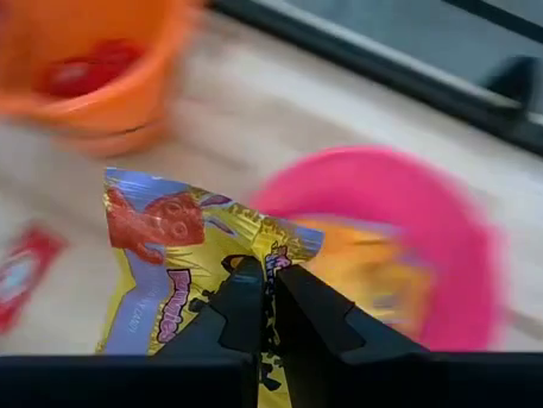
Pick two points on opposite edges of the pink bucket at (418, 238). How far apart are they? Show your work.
True span ≈ 13.0 cm
Opposite edges: (307, 157), (498, 312)
Span in pixels = √((498 − 307)² + (312 − 157)²) = 246 px
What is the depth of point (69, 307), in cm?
30.7
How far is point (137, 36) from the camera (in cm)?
31.9
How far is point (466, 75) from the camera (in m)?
1.321
